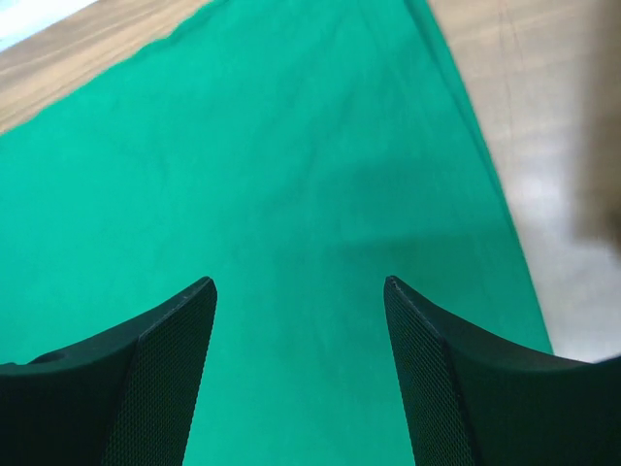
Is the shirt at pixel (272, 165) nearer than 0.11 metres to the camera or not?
No.

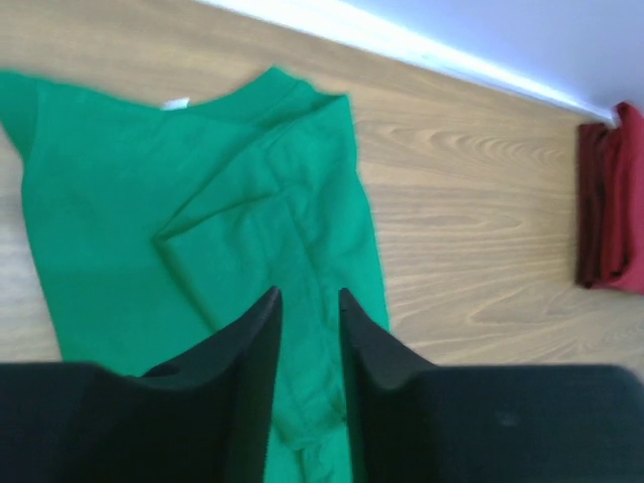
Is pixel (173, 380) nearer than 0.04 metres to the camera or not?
No.

